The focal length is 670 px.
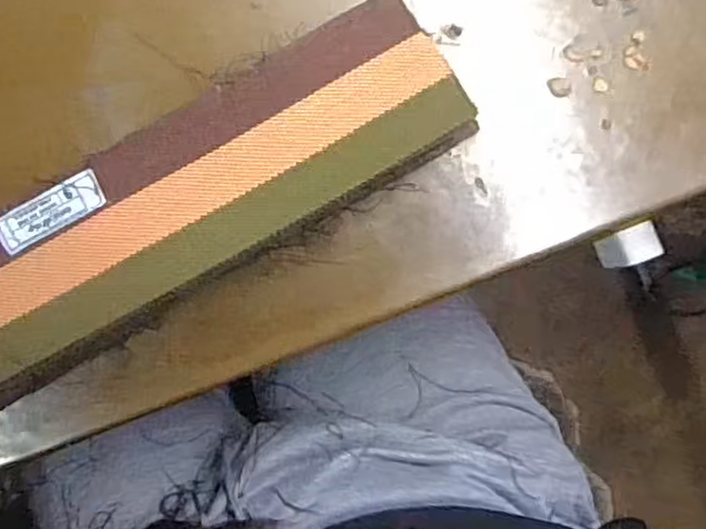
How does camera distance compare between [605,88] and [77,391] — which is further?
[605,88]

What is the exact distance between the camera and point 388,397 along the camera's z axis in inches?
19.04

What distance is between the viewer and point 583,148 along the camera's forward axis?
0.392 meters

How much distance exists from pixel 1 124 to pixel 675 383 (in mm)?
1141

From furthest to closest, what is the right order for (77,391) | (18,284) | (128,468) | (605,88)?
1. (128,468)
2. (605,88)
3. (77,391)
4. (18,284)

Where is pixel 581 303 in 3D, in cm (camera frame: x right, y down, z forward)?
(36.5, 6.6, 115.5)

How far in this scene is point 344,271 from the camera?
1.231 feet

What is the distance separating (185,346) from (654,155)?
0.917ft

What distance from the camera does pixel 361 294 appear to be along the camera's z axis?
1.239ft

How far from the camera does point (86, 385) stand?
14.20 inches

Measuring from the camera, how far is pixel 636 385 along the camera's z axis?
46.89 inches

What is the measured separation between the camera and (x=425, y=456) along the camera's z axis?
44.6 centimetres

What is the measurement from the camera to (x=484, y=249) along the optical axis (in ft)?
1.257

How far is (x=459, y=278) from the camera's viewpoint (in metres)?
0.384

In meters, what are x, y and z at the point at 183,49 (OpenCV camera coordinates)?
(-0.097, -0.122, 0.373)

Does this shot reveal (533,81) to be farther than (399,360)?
No

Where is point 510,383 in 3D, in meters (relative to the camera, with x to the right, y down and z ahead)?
(0.117, 0.091, 0.527)

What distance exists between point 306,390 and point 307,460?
0.070 m

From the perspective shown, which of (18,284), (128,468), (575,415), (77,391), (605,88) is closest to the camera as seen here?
(18,284)

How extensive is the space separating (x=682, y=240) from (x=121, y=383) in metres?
1.058

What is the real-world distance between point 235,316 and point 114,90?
0.483 ft

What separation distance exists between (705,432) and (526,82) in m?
1.017

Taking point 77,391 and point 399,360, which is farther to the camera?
point 399,360
